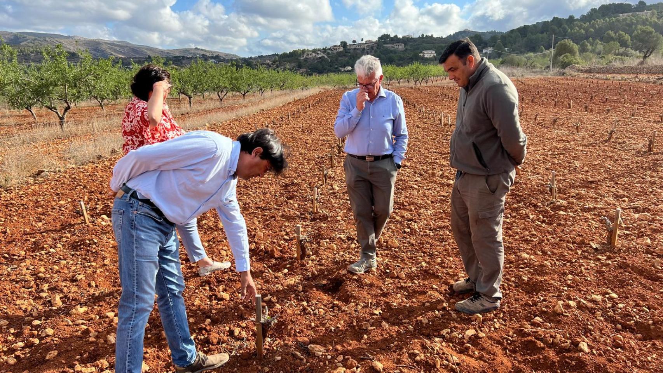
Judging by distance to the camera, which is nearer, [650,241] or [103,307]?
[103,307]

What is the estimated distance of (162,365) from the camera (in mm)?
2227

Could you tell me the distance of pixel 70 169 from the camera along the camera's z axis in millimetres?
6746

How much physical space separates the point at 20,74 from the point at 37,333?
19204 millimetres

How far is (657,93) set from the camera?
52.5 ft

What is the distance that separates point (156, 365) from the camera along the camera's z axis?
2217 mm

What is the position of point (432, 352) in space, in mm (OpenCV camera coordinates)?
(632, 1035, 2234)

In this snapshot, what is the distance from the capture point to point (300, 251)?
3.46 metres

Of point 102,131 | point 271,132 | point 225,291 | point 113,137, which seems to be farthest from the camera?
point 102,131

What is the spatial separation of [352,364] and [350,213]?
8.75 ft

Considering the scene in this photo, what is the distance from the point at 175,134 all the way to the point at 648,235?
4.55 m

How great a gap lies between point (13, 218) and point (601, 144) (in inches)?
403

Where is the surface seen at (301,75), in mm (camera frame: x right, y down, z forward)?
(-4378, -16126, 52031)

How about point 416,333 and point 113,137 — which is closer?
point 416,333

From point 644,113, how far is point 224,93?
36.3 metres

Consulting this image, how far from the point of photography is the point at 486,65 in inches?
89.8

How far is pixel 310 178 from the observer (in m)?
6.29

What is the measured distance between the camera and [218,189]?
173 cm

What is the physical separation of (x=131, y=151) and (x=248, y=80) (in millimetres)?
32694

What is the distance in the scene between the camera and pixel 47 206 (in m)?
4.95

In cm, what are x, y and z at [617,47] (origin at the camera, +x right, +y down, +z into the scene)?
(4105, -2001, 5141)

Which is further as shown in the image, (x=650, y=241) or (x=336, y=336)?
(x=650, y=241)

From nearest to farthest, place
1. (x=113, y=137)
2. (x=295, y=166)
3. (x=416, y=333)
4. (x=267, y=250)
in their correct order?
(x=416, y=333), (x=267, y=250), (x=295, y=166), (x=113, y=137)
